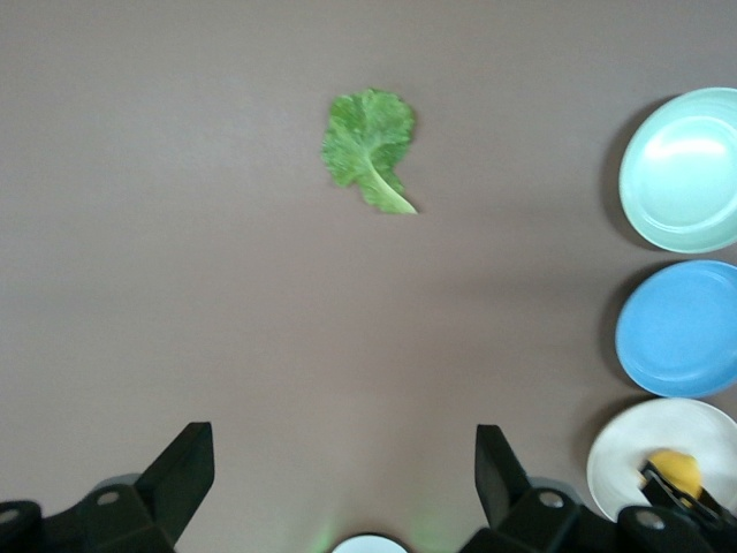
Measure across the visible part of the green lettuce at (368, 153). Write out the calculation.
Real span: about 14.4 cm
Endpoints: (367, 89), (369, 204)
Span in pixels = sqrt((369 - 367)^2 + (204 - 89)^2) = 115 px
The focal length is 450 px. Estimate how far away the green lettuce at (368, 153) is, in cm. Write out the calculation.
Depth = focal length * real span / span in pixels = 450 * 14.4 / 115 = 56.3 cm
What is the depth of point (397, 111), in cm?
56.0
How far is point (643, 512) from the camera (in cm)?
9.9
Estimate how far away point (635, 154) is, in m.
0.556
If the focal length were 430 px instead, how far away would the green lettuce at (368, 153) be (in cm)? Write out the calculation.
Depth = focal length * real span / span in pixels = 430 * 14.4 / 115 = 53.8 cm
